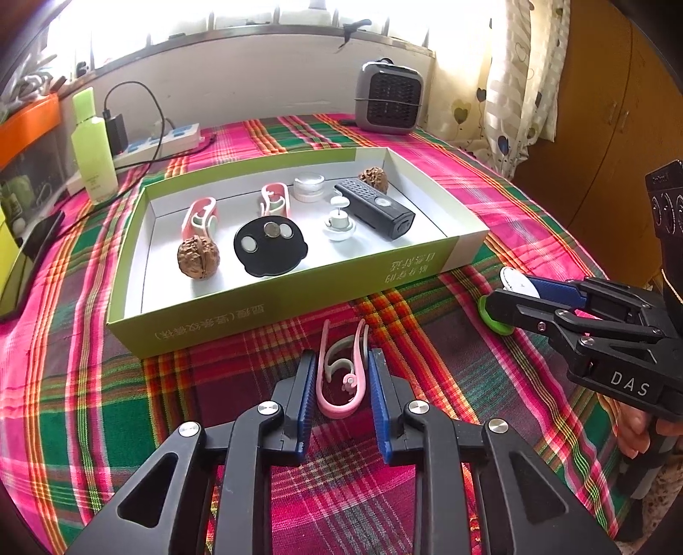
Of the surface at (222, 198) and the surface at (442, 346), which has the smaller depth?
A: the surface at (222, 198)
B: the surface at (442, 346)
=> B: the surface at (442, 346)
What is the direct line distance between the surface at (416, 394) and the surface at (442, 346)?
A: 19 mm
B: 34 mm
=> B: 34 mm
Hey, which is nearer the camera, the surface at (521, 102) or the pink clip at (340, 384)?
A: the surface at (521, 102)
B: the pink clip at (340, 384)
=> B: the pink clip at (340, 384)
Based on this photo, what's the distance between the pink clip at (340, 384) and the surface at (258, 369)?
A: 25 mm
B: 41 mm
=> B: 41 mm
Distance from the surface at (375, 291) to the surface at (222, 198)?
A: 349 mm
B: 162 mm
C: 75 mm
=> B: 162 mm
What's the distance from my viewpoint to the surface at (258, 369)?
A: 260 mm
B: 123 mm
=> B: 123 mm
